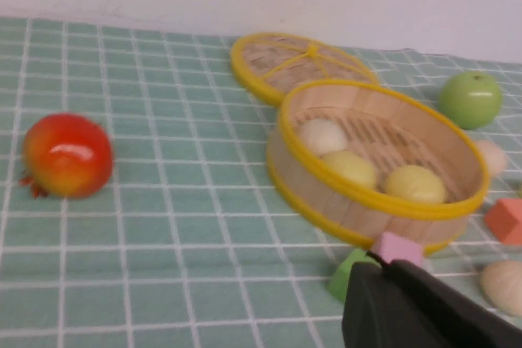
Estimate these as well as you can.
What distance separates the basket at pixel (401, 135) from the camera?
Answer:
Looks like 58.5 centimeters.
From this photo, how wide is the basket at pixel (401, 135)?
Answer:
Just about 19.9 centimeters.
